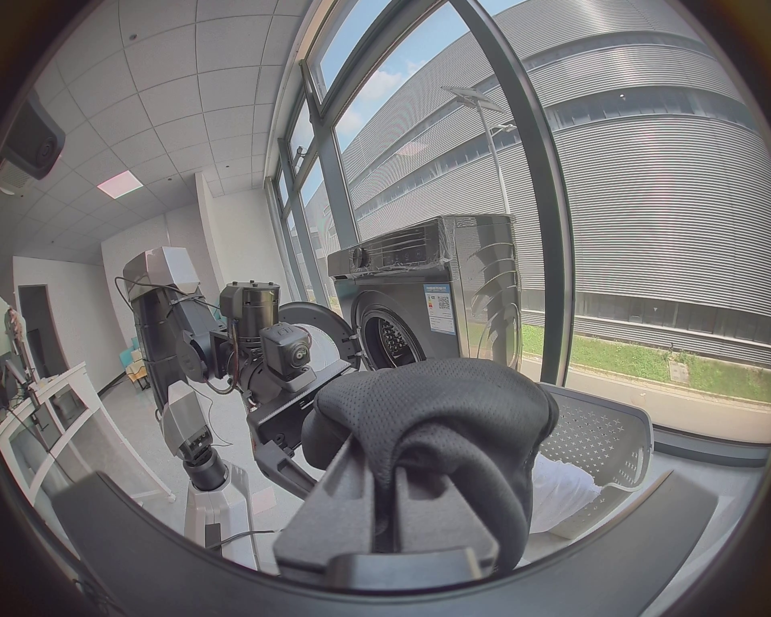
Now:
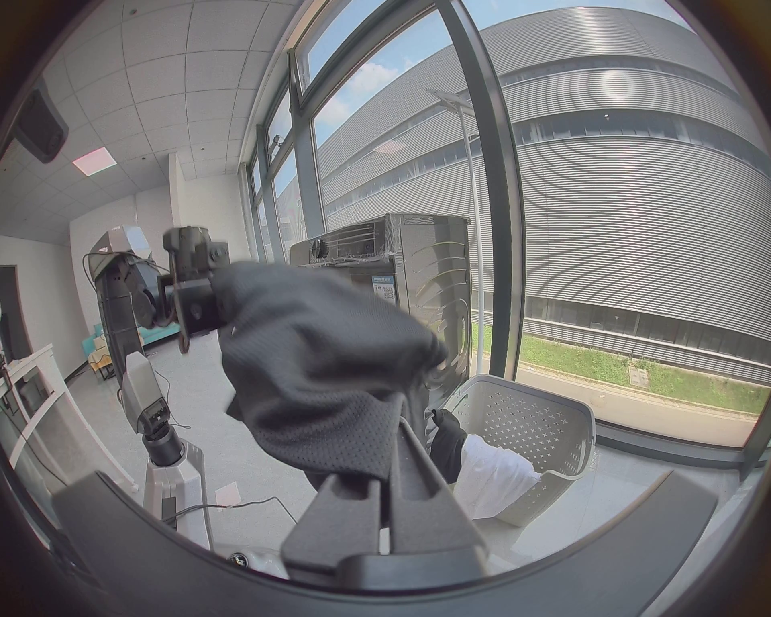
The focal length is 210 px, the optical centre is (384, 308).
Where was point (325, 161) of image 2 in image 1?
[348, 168]
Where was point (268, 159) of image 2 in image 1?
[293, 171]
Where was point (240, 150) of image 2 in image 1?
[264, 164]
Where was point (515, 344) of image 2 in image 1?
[566, 346]
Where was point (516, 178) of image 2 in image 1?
[558, 168]
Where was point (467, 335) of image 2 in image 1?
[517, 340]
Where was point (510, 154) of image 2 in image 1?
[547, 141]
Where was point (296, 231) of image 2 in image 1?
[325, 239]
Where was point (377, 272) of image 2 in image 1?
[430, 280]
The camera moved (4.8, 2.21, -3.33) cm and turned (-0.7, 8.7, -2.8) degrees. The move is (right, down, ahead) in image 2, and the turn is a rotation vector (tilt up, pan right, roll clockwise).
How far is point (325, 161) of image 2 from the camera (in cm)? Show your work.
Same point in image 1: (348, 168)
Lens distortion: too large to triangulate
Estimated depth ~ 149.2 cm
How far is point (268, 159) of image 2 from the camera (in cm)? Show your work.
Same point in image 1: (293, 171)
Lens distortion: too large to triangulate
Estimated depth ~ 241.6 cm
